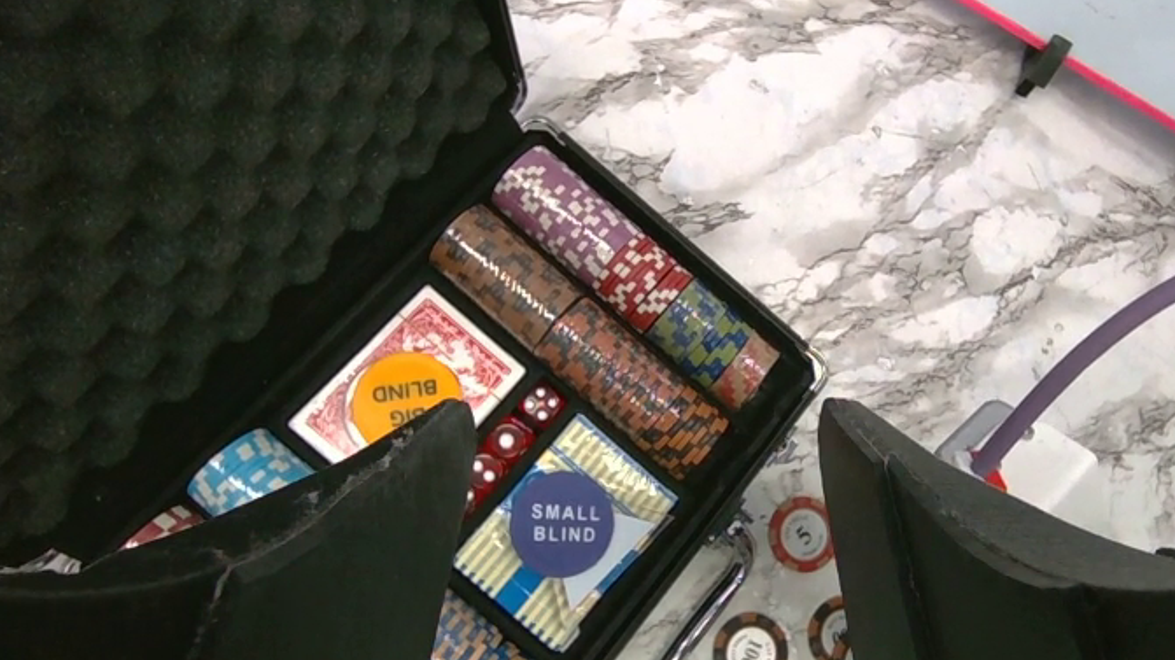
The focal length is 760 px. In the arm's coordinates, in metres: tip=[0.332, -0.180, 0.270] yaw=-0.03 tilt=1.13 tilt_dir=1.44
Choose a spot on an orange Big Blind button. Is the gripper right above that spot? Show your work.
Orange Big Blind button: at (408, 380)
Spot straight below the gripper: (568, 474)
Offset right in the image ≈ -0.074 m
Offset up in the image ≈ 0.042 m
Image right, in the arm's axes = (cos(yaw), sin(yaw)) = (cos(-0.03), sin(-0.03)) = (1.000, -0.030)
Image up, in the arm's axes = (-sin(yaw), cos(yaw)) = (0.030, 1.000)
Move = offset right × image right + offset up × image up = -0.074 × (1.000, -0.030) + 0.042 × (0.030, 1.000) = (-0.073, 0.044) m
Target = tip + move = (0.332, -0.180) + (-0.073, 0.044) = (0.259, -0.136) m
Length of the move = √((-0.073)² + 0.044²) = 0.085 m
Lined up (within 0.02 m)? 0.085 ≥ 0.02, so no
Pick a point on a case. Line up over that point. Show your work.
Case: at (98, 398)
Spot straight below the gripper: (568, 474)
Offset right in the image ≈ -0.184 m
Offset up in the image ≈ 0.025 m
Image right, in the arm's axes = (cos(yaw), sin(yaw)) = (cos(-0.03), sin(-0.03)) = (1.000, -0.030)
Image up, in the arm's axes = (-sin(yaw), cos(yaw)) = (0.030, 1.000)
Move = offset right × image right + offset up × image up = -0.184 × (1.000, -0.030) + 0.025 × (0.030, 1.000) = (-0.183, 0.031) m
Target = tip + move = (0.332, -0.180) + (-0.183, 0.031) = (0.149, -0.149) m
Length of the move = √((-0.183)² + 0.031²) = 0.186 m
Already lined up (within 0.02 m)? 0.186 ≥ 0.02, so no
